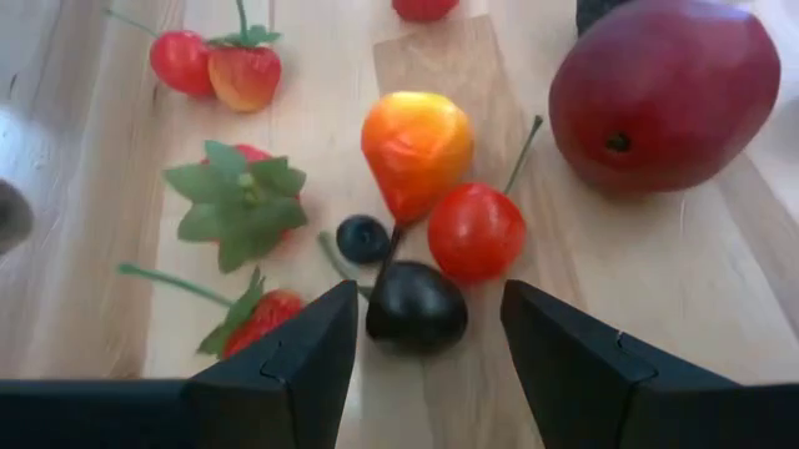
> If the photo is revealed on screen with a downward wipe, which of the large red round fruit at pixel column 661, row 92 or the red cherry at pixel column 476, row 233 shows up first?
the large red round fruit
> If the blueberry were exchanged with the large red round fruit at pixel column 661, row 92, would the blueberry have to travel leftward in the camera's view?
no
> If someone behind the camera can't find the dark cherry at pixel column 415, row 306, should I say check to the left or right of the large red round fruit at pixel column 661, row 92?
left
